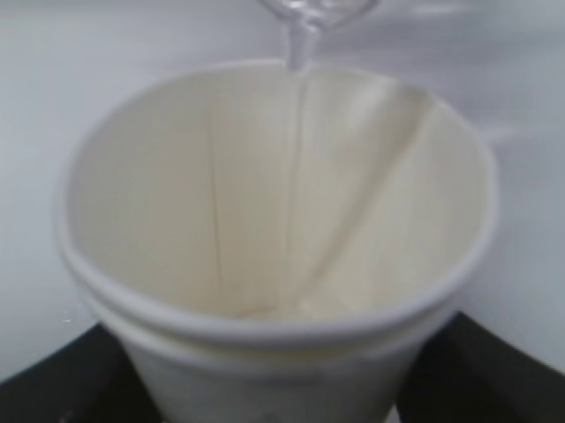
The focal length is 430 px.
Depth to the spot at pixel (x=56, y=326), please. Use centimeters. 16.8 centimeters
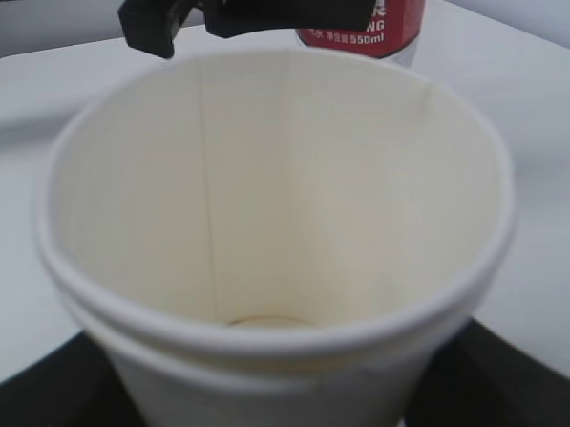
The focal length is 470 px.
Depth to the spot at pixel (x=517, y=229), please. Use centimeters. 25.6 centimeters
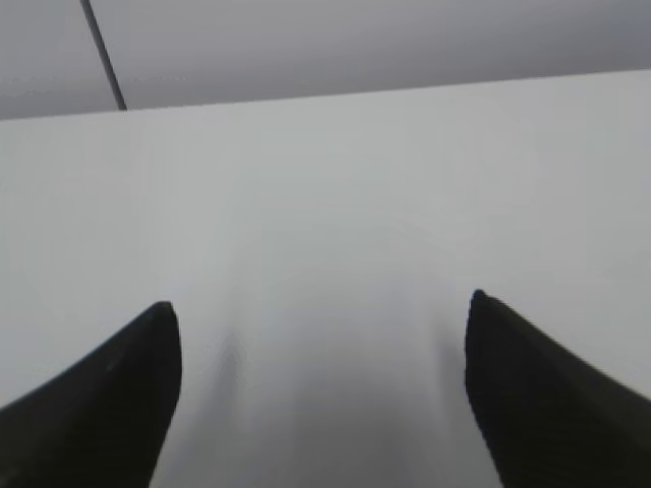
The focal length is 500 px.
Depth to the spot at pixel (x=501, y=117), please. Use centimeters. 26.1 centimeters
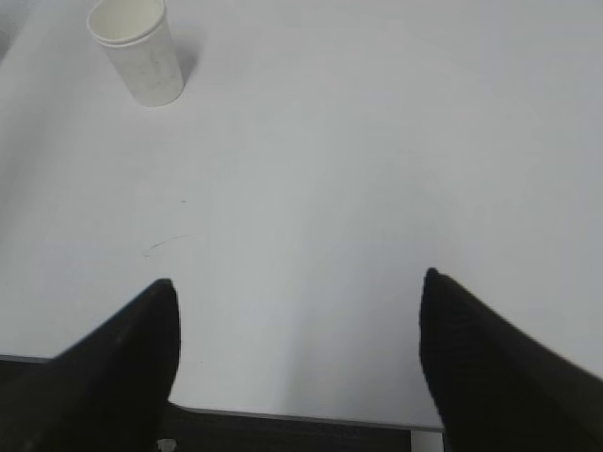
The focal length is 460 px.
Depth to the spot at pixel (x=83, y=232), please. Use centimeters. 39.3 centimeters
